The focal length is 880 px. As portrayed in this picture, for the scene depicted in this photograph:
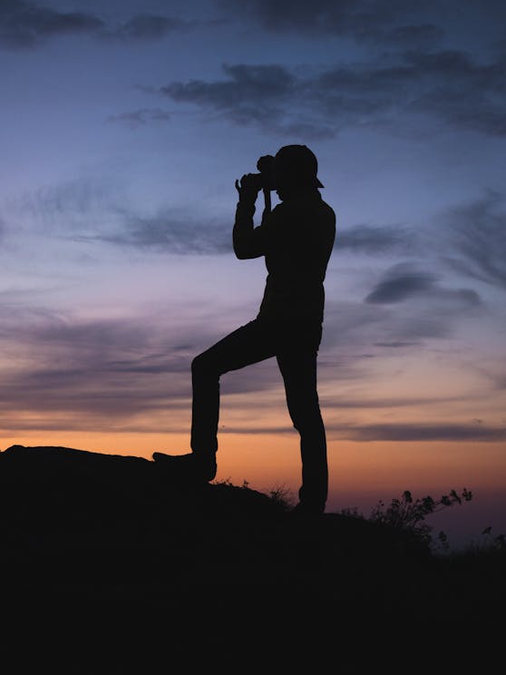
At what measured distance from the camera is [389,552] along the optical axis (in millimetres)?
8775

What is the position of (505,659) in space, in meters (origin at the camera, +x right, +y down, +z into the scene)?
(1.59, 2.03, 5.62)

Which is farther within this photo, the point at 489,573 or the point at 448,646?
the point at 489,573

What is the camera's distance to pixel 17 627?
5.58 m

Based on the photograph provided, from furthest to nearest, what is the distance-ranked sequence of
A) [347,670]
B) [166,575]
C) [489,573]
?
[489,573], [166,575], [347,670]

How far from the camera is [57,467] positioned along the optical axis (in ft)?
29.7

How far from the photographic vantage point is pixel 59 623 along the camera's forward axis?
567 centimetres

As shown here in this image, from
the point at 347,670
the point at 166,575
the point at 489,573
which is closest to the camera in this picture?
the point at 347,670

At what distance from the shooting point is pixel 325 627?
5857 millimetres

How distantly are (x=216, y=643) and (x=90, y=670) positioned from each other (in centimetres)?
83

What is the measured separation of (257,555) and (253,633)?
179 centimetres

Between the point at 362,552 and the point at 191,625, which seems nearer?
the point at 191,625

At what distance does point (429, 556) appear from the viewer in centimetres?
915

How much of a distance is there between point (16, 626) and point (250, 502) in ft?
13.5

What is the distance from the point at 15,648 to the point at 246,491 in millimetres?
4730

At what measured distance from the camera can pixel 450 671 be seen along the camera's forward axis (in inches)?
210

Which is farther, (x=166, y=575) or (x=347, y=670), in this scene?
(x=166, y=575)

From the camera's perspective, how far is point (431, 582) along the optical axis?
768cm

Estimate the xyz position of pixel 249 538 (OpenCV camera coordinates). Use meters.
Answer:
(-0.03, 1.82, 7.97)

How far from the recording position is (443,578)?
7.97 m

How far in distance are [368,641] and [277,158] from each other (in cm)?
488

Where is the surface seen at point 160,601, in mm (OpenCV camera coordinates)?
(-639, 1815, 6031)

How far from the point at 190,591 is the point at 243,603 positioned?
1.43 ft
